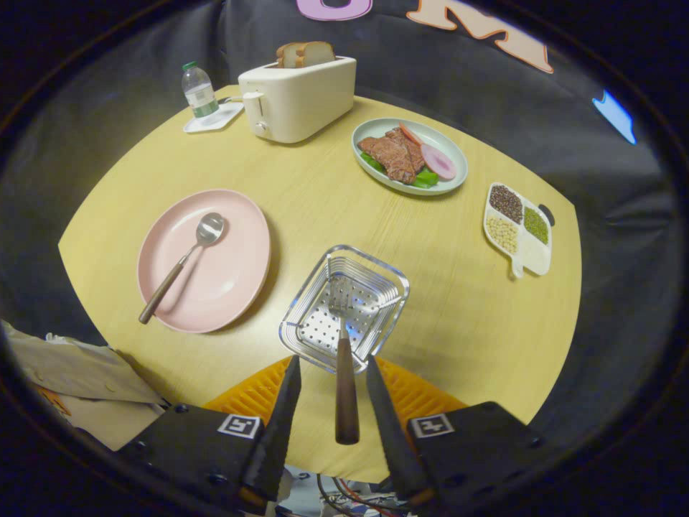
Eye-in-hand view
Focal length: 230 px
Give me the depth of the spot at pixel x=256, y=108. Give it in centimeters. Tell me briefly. The depth of the spot at pixel x=256, y=108 is 28.6 centimeters.
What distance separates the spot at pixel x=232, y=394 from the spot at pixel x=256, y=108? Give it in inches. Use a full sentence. The estimated distance from the spot at pixel x=256, y=108 to the spot at pixel x=232, y=394 is 16.6 inches.
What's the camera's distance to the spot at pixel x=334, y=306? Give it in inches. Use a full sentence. The distance from the camera to the spot at pixel x=334, y=306 is 10.6 inches.
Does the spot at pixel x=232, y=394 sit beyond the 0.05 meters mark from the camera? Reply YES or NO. YES
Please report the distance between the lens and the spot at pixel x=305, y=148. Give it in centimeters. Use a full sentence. The range from the camera to the spot at pixel x=305, y=148 is 37.1 centimeters.
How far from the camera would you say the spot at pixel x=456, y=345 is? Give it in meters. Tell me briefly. The spot at pixel x=456, y=345 sits 0.266 meters from the camera.
